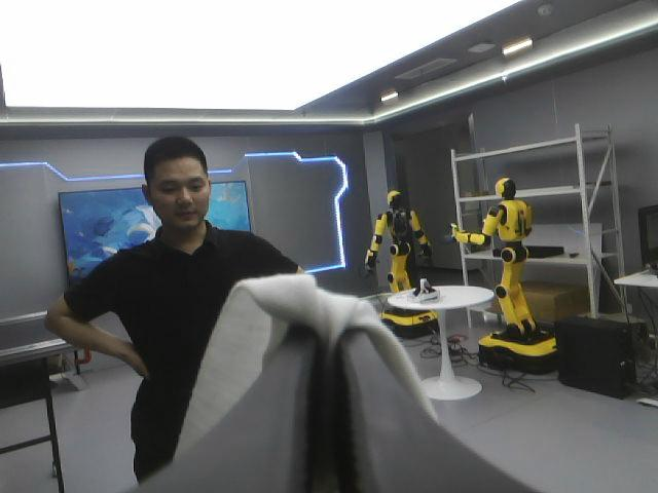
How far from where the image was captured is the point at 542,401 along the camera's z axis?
3317 millimetres

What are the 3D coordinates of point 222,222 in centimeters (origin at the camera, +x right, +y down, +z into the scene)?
(-96.3, 1.0, 478.5)

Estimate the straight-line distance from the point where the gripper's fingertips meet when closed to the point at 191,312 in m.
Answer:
1.266

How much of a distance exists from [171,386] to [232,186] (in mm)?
3652

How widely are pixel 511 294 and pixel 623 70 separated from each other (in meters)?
1.966

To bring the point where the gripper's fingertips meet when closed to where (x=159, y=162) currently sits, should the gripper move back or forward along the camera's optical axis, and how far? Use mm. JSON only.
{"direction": "forward", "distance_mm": 1163}

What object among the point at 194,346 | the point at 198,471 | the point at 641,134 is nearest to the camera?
the point at 198,471

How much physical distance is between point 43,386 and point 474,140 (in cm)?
435.1

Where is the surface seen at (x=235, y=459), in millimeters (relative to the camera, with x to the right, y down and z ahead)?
(-11, 30, 65)

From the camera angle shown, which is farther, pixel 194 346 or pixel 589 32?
pixel 589 32

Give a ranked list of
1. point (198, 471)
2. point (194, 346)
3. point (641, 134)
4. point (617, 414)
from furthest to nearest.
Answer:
point (641, 134) → point (617, 414) → point (194, 346) → point (198, 471)

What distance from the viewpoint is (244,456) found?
0.066 meters

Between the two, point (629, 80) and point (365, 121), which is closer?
point (629, 80)

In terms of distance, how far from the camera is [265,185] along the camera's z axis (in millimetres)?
5241

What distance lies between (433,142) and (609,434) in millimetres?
3582

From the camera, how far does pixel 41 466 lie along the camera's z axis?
3.264 metres

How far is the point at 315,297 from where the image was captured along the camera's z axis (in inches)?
4.39

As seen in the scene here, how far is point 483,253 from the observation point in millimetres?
4805

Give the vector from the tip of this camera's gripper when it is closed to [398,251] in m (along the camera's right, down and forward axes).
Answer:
(0.647, 0.232, 4.354)

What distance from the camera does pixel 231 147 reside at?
5.136 meters

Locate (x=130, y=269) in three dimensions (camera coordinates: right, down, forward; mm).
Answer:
(-507, 126, 1330)

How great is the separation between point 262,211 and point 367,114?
1.591 m

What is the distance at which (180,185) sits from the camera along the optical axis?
1.277 m

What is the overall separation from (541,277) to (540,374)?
1263 millimetres

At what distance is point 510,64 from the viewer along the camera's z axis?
416.6cm

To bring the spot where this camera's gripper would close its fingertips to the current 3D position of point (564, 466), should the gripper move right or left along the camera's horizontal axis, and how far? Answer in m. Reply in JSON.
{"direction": "right", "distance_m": 1.196}

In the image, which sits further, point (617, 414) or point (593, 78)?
point (593, 78)
